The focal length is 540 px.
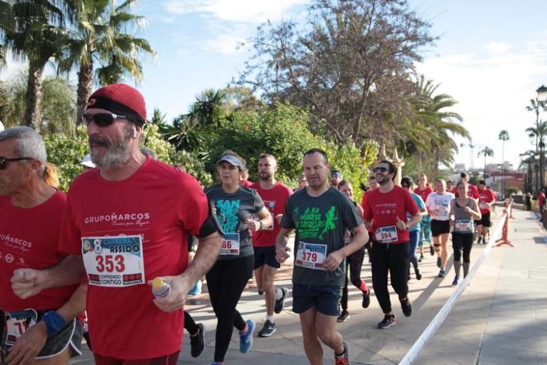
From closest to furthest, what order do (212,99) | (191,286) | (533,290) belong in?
(191,286) < (533,290) < (212,99)

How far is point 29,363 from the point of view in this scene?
2538mm

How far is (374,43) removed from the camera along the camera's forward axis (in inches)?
813

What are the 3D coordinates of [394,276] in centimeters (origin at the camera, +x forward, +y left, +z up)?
(654, -147, -114)

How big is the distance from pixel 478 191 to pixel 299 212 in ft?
42.2

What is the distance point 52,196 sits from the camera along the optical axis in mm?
2876

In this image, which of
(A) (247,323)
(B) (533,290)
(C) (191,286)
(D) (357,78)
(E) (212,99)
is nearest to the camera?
(C) (191,286)

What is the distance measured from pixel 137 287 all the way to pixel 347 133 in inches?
795

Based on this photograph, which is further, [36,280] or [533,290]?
[533,290]

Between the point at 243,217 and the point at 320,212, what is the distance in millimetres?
1031

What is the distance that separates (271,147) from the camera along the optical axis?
14848mm

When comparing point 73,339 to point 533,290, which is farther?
point 533,290

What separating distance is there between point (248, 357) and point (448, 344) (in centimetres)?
221

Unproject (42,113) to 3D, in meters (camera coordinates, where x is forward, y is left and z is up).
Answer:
(28.06, 11.81, 3.53)

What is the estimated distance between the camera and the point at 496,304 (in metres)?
8.10

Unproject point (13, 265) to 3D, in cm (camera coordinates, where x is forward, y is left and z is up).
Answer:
(273, 130, -42)

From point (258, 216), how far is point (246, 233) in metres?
0.30

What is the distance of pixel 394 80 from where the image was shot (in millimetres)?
21434

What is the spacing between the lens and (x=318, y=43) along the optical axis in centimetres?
2155

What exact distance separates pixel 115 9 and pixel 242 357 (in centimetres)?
1463

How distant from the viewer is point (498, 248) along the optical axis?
16449 mm

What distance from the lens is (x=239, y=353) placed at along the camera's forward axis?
559cm

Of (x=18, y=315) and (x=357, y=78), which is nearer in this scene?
(x=18, y=315)
